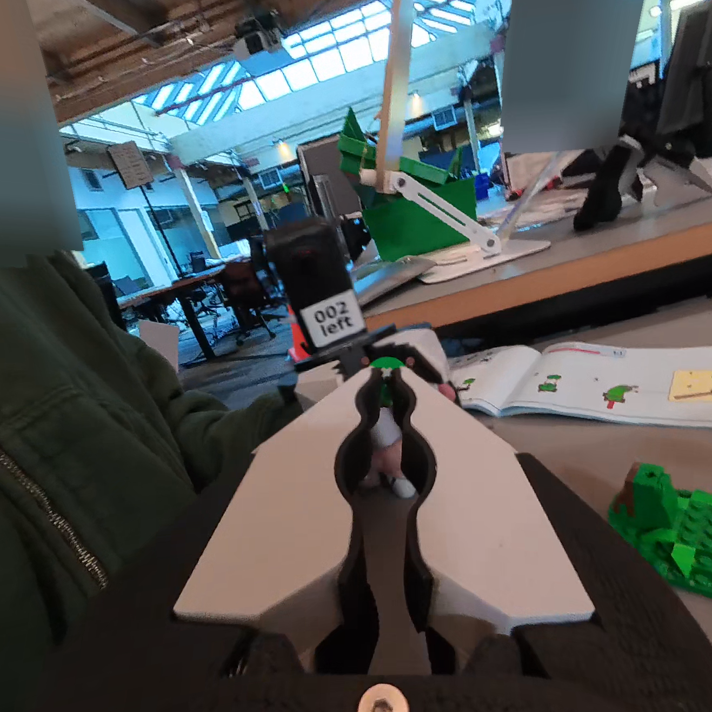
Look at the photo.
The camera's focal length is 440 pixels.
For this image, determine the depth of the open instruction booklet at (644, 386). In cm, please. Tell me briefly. Around 32.3 cm.
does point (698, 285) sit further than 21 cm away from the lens yes
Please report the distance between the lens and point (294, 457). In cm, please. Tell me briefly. That's 9.4 cm.
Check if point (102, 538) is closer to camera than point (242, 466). no
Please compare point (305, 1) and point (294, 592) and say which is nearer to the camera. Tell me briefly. It's point (294, 592).
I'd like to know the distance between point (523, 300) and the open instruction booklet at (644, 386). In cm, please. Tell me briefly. roughly 16.8 cm
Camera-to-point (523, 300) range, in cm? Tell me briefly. It's about 46.3 cm away.
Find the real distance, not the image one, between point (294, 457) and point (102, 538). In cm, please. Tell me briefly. Approximately 17.4 cm.
